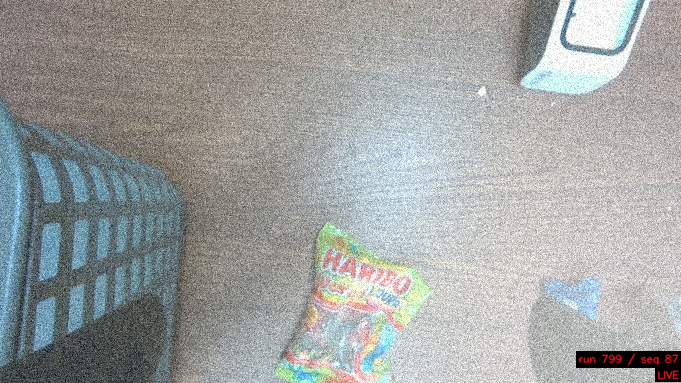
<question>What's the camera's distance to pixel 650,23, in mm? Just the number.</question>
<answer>420</answer>
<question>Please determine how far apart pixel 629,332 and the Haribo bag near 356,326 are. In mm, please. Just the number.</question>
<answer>342</answer>
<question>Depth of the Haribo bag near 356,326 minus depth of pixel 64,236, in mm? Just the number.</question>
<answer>206</answer>
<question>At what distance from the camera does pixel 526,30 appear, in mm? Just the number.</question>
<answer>415</answer>
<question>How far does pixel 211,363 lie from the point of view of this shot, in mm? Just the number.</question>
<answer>404</answer>
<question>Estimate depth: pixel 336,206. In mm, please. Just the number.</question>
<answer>408</answer>
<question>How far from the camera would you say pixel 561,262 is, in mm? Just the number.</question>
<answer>418</answer>
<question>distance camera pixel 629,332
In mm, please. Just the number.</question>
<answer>422</answer>
